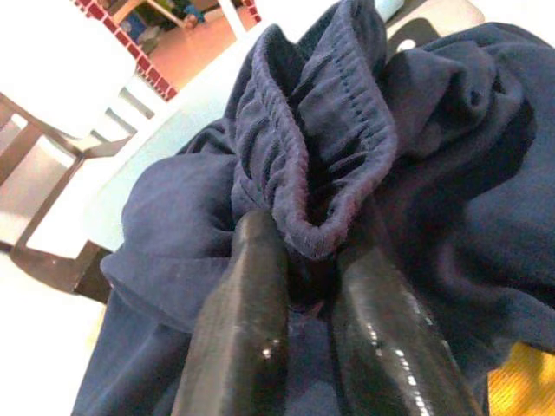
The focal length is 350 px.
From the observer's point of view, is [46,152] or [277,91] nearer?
[277,91]

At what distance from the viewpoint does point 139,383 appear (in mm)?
109

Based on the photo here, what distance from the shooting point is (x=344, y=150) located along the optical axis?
80 mm

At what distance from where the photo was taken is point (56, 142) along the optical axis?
0.981 metres

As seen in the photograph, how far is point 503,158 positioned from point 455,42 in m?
0.057

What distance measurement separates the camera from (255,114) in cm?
9.2

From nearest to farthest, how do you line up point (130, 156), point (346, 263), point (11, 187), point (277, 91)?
point (346, 263)
point (277, 91)
point (130, 156)
point (11, 187)

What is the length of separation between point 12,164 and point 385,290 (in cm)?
112.3

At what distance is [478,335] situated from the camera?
9.6cm

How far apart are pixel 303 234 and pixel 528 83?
0.364ft

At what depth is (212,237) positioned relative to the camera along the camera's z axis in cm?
10.8

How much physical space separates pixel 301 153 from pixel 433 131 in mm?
60

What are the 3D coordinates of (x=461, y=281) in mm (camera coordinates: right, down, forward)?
(51, 21, 102)

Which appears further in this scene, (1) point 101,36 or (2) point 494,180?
(1) point 101,36

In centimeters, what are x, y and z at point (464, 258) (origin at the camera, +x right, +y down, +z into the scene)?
(5.3, 1.5, 10.4)

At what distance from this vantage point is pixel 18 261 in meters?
0.877

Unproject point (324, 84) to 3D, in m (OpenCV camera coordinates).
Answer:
(0.010, -0.030, 0.086)

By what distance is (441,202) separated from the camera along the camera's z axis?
0.112 metres

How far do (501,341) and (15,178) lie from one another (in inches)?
44.52

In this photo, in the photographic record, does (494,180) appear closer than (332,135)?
No

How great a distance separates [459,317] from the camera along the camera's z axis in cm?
9.9

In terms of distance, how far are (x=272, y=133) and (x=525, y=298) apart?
0.078m

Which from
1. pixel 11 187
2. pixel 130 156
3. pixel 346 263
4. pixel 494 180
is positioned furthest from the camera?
pixel 11 187
